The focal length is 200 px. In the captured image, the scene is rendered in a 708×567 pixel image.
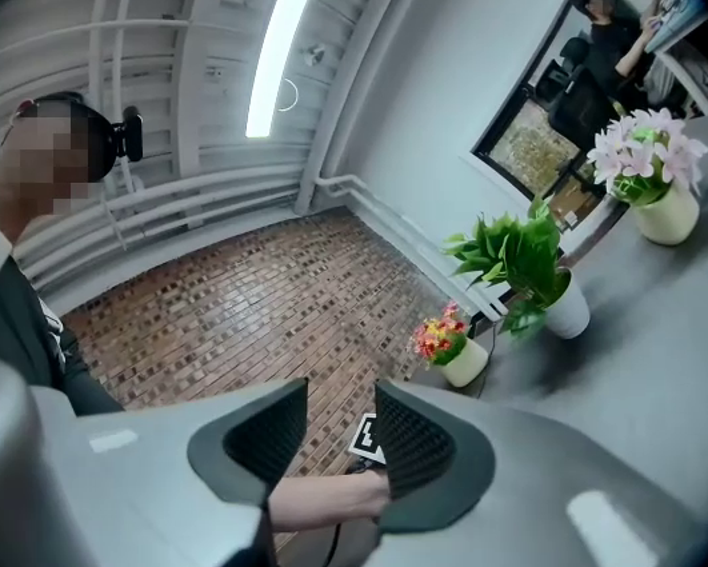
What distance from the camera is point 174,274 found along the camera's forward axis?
3.917ft

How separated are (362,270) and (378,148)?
1.434m

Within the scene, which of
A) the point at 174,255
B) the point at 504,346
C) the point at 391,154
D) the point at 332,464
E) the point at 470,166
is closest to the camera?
the point at 504,346

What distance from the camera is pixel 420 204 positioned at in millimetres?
2069

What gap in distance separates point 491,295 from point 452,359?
1.904m

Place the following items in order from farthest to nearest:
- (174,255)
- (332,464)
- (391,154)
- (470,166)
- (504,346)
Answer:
(391,154), (470,166), (174,255), (332,464), (504,346)

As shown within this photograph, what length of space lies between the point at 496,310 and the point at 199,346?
266.1cm

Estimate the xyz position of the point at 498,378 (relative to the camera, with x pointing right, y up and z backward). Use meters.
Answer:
(0.354, -0.232, -0.411)

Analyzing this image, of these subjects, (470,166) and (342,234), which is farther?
(342,234)

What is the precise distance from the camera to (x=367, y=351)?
1.507 meters

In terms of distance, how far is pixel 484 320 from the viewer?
2.147 meters

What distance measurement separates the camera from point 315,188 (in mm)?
2133

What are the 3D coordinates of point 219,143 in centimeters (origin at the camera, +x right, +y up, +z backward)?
(-120.6, 126.8, -136.9)

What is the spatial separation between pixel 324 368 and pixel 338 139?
2.100m

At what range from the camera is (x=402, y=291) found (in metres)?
2.097

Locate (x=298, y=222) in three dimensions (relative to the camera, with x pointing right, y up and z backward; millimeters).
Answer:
(-620, 683, -2123)

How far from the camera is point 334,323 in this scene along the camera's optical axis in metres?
1.538

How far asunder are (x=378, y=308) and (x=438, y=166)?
1.573m

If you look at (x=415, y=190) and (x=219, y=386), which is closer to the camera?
(x=219, y=386)

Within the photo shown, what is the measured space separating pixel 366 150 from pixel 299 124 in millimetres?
827

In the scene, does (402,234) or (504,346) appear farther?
(402,234)

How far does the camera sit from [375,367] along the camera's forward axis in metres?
1.446

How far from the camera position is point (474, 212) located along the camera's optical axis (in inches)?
71.10
